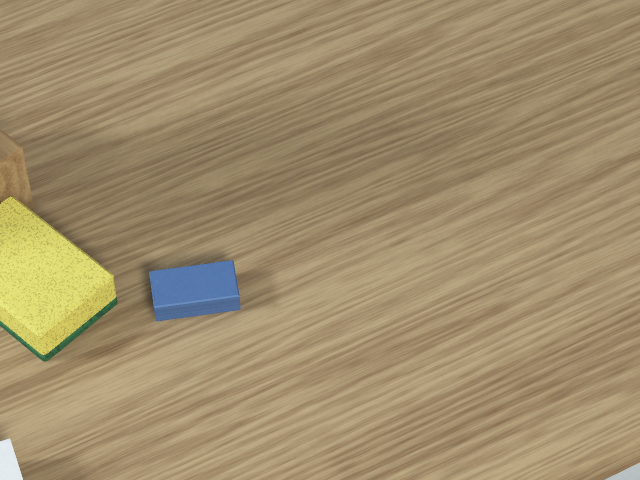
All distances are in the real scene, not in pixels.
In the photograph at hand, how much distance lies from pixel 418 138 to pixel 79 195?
0.219m

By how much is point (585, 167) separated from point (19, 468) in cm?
40.9

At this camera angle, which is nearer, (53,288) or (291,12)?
(53,288)

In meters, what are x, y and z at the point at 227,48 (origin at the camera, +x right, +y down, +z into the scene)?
(-0.062, -0.128, 1.291)

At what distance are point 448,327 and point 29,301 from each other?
0.248m

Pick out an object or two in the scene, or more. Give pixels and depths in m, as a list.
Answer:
- sponge (47, 283): 1.135 m

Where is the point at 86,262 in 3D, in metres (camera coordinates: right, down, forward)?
(-0.139, 0.013, 1.144)

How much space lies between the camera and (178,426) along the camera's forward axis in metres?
1.107

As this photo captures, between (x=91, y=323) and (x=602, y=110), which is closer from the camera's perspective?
(x=91, y=323)

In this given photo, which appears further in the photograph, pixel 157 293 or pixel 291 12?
pixel 291 12

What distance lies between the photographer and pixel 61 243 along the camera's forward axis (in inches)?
45.39

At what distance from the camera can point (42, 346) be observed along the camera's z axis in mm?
1122

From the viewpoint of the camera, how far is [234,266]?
115.9 cm

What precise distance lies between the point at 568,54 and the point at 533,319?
0.220 m

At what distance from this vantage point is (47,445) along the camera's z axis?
110.0 cm

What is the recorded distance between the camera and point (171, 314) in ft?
3.768

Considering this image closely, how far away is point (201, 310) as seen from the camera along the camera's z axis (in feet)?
3.774

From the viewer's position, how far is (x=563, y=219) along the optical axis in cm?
119.8
